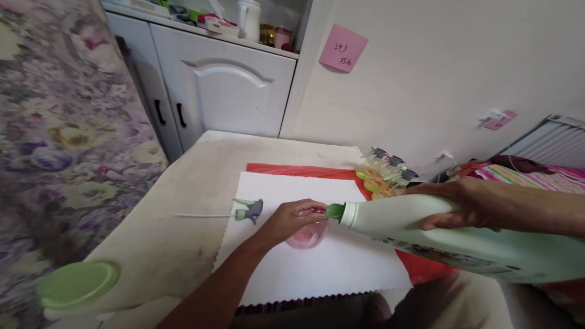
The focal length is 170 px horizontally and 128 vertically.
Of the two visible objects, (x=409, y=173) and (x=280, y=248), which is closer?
(x=280, y=248)

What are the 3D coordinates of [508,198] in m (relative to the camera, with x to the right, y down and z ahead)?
(0.207, 0.043, 0.146)

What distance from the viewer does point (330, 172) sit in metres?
0.655

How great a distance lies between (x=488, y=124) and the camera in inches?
35.22

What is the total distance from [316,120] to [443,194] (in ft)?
2.206

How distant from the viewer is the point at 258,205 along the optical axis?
451mm

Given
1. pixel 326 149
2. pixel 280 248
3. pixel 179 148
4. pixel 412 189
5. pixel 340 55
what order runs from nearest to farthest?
pixel 412 189 < pixel 280 248 < pixel 340 55 < pixel 326 149 < pixel 179 148

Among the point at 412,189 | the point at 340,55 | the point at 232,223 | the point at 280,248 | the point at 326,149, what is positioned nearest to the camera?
the point at 412,189

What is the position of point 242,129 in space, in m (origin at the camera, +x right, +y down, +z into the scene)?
(-0.221, -0.209, 0.797)

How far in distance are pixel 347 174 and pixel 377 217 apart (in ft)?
1.427

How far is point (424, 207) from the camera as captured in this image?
0.670 feet

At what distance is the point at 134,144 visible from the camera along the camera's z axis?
1.430ft

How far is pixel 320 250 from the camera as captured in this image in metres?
0.370

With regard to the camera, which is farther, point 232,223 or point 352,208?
point 232,223

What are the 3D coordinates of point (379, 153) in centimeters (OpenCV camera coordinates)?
(31.0, -5.1, 58.5)

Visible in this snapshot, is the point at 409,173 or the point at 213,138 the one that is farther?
the point at 213,138

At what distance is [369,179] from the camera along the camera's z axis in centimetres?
62.2

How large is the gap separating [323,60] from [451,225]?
69.6 cm

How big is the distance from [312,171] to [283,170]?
4.20 inches

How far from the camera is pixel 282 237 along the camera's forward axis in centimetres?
28.8

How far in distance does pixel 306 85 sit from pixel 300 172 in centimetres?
44.7

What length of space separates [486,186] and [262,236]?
0.298 m

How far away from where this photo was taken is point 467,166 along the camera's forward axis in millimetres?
1109
